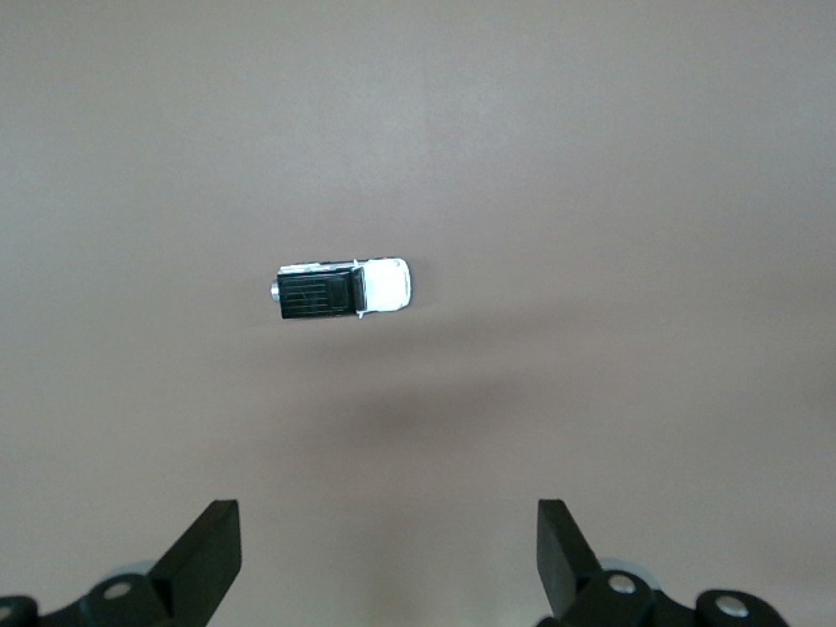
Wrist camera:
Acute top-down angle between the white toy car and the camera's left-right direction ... 3 deg
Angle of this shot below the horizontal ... 79 deg
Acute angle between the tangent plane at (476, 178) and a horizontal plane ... 0 deg
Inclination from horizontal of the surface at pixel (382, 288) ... 13 deg
